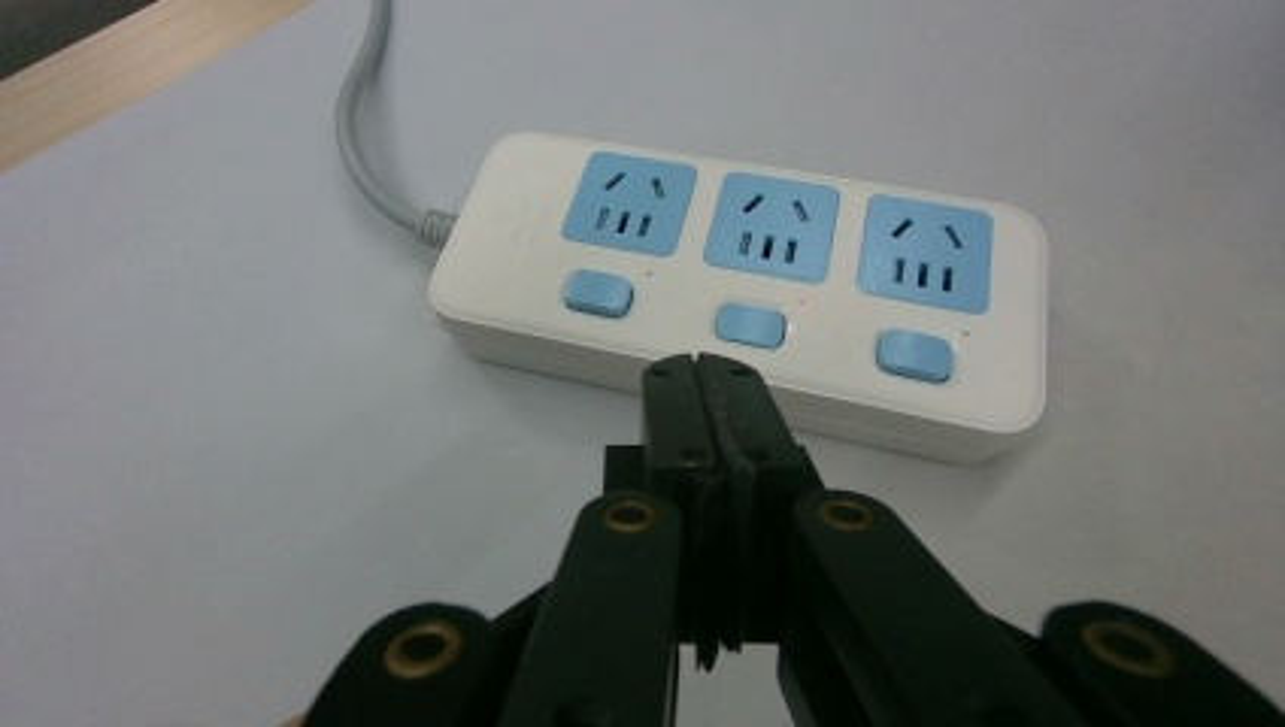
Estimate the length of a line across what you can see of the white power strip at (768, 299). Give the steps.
True span: about 16.3 cm
Opposite edges: (449, 247), (1044, 344)
Apparent span = sqrt((1044 - 449)^2 + (344 - 247)^2) = 603 px
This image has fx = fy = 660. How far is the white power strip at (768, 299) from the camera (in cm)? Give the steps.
Distance from the camera = focal length * true span / apparent span = 660 * 16.3 / 603 = 17.8 cm
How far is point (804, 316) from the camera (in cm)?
17.3
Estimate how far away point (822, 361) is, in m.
0.167
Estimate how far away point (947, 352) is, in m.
0.164
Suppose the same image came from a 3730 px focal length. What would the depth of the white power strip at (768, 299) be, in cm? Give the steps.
Distance from the camera = focal length * true span / apparent span = 3730 * 16.3 / 603 = 100.8 cm
